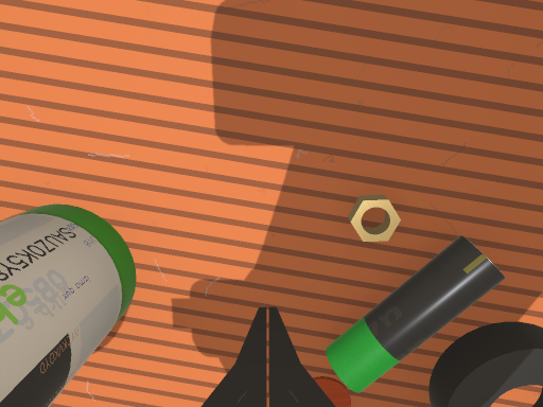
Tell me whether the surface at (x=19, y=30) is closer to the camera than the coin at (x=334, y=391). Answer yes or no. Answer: Yes.
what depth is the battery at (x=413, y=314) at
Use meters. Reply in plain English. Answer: The camera sees the battery at (x=413, y=314) at a depth of 0.148 meters.
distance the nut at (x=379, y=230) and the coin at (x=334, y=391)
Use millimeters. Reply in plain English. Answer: As the crow flies, the nut at (x=379, y=230) to the coin at (x=334, y=391) is 76 millimeters.
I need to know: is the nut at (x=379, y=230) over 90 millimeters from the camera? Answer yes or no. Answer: Yes.
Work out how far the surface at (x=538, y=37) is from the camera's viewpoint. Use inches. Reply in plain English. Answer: The distance between the lens and the surface at (x=538, y=37) is 5.6 inches.
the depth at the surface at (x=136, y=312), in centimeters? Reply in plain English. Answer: From the viewpoint of this photo, the surface at (x=136, y=312) is 17.6 centimeters away.
